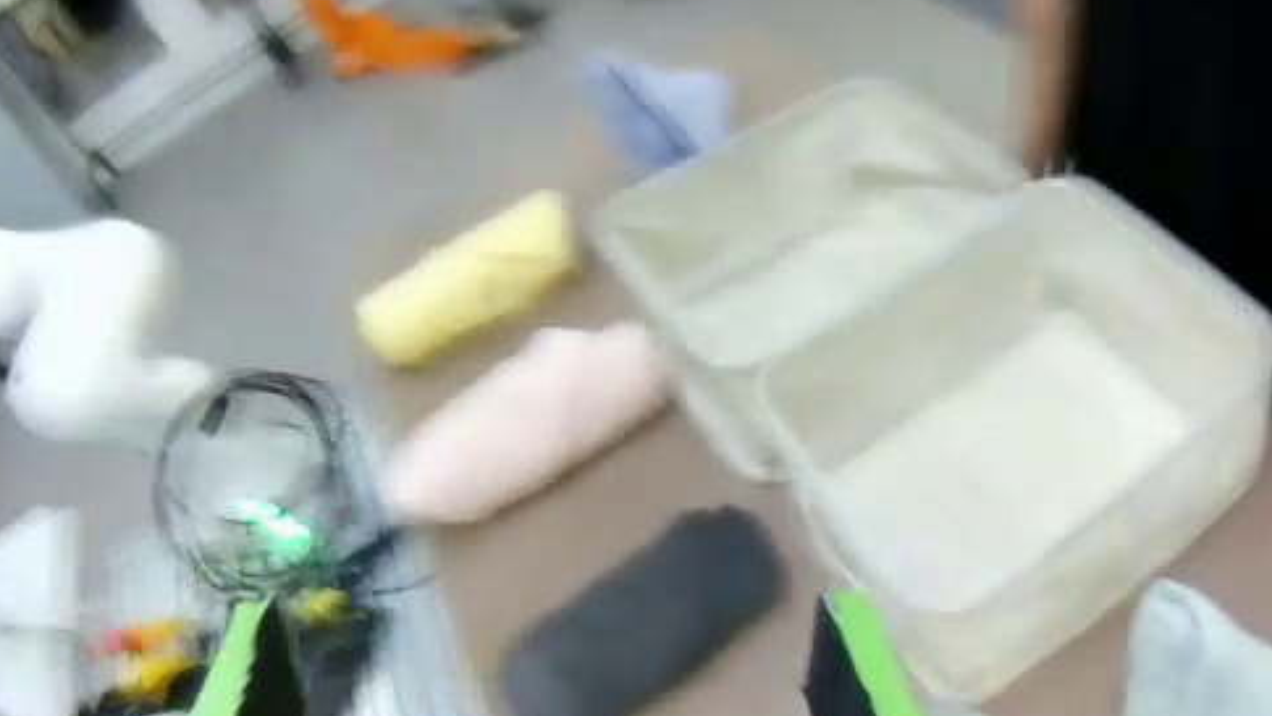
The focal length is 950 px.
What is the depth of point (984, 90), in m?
2.195
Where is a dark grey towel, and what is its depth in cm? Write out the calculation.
Position in the image: (641, 622)
Endpoints: (604, 575), (684, 683)
Span in the image = √((684 - 604)² + (683 - 575)²) = 134 px
Real span ≈ 9.0 cm
Distance = focal length × real span / span in the image = 950 × 9.0 / 134 = 63.8 cm
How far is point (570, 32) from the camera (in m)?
3.272
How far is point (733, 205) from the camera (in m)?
0.802
